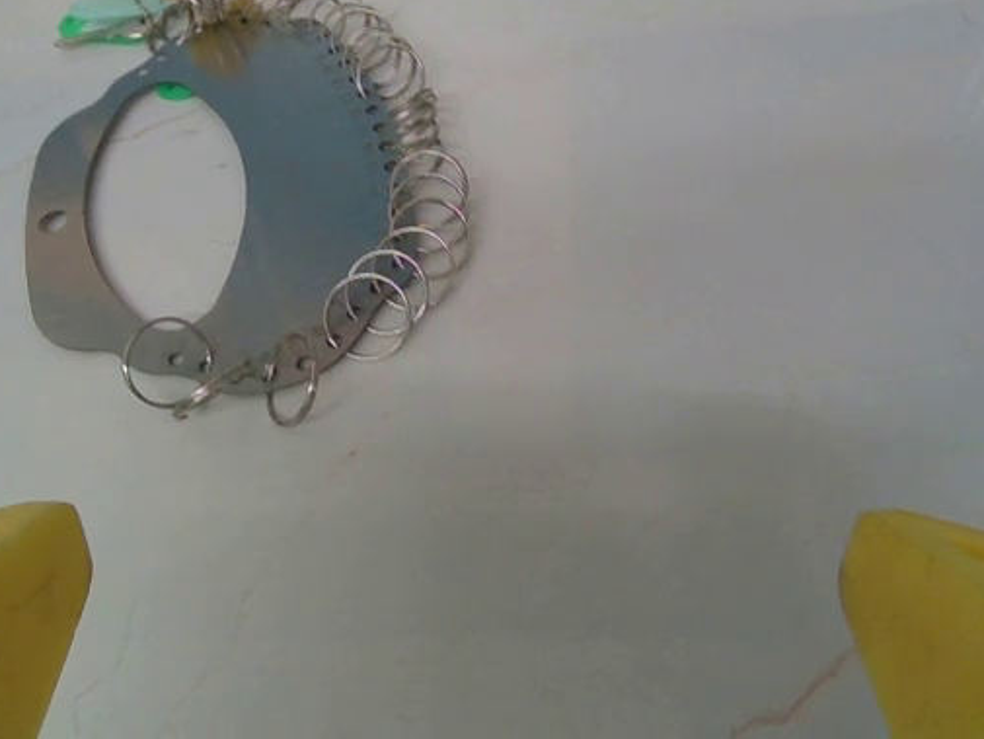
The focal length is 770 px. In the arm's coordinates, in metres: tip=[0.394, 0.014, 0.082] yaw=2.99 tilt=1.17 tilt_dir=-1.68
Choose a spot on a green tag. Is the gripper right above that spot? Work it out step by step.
Green tag: pixel (108, 16)
Where the gripper would land: (497, 677)
Offset right in the image ~ -0.153 m
Offset up in the image ~ 0.245 m
Image right, in the arm's axes = (cos(yaw), sin(yaw)) = (cos(2.99), sin(2.99)) = (-0.989, 0.151)
Image up, in the arm's axes = (-sin(yaw), cos(yaw)) = (-0.151, -0.989)
Move = offset right * image right + offset up * image up = -0.153 * (-0.989, 0.151) + 0.245 * (-0.151, -0.989) = (0.114, -0.265) m
Target = tip + move = (0.394, 0.014) + (0.114, -0.265) = (0.508, -0.251) m
Length of the move = sqrt(0.114**2 + (-0.265)**2) = 0.288 m
Lined up (within 0.02 m)? 0.288 >= 0.02, so no
